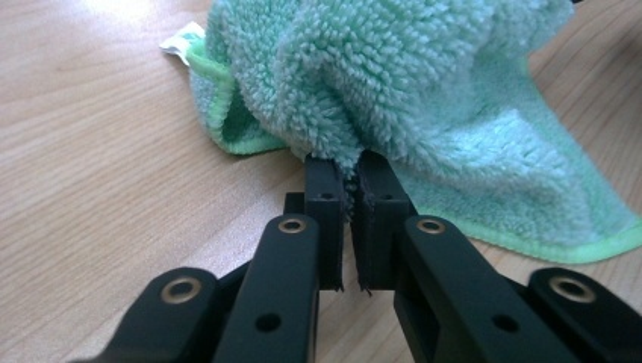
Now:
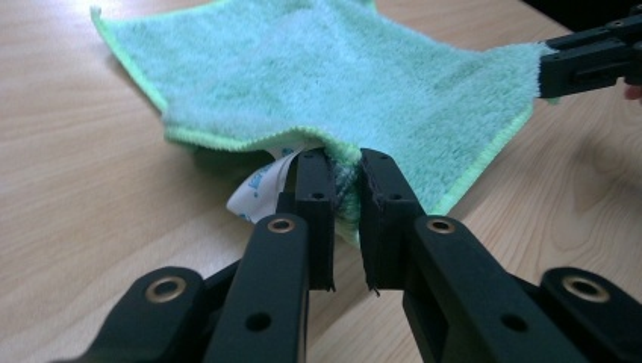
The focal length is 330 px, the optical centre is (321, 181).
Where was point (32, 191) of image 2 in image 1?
out of view
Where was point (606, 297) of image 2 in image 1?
on the gripper
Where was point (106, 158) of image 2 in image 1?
[31, 203]
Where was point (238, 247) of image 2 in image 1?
hidden
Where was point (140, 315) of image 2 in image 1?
on the gripper
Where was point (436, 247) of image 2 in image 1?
on the gripper
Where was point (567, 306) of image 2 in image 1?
on the gripper
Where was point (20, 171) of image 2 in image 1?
out of view
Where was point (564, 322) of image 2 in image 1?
on the gripper
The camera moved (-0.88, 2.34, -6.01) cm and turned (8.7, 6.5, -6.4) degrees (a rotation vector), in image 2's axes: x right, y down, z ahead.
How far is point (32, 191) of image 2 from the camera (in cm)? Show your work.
Match in image 1: out of view, so can't triangulate
Estimated depth ≈ 14.2 cm
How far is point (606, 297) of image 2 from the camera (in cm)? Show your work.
Match in image 1: it moves with the camera, so can't triangulate
Estimated depth ≈ 5.5 cm
